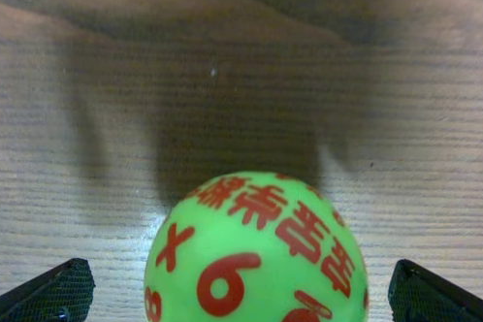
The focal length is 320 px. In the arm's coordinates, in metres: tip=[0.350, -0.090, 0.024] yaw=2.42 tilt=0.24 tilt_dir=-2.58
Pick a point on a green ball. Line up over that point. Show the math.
Green ball: pixel (253, 252)
Where the gripper would land: (233, 276)
Offset right in the picture ≈ 0.003 m
Offset up in the picture ≈ 0.019 m
Picture right, in the arm's axes = (cos(yaw), sin(yaw)) = (cos(2.42), sin(2.42)) = (-0.751, 0.661)
Picture up, in the arm's axes = (-sin(yaw), cos(yaw)) = (-0.661, -0.751)
Move = offset right × picture right + offset up × picture up = 0.003 × (-0.751, 0.661) + 0.019 × (-0.661, -0.751) = (-0.015, -0.012) m
Target = tip + move = (0.350, -0.090) + (-0.015, -0.012) = (0.335, -0.102) m
Distance to move = √((-0.015)² + (-0.012)²) = 0.019 m
Lined up to begin with (within 0.02 m)? 0.019 < 0.02, so yes
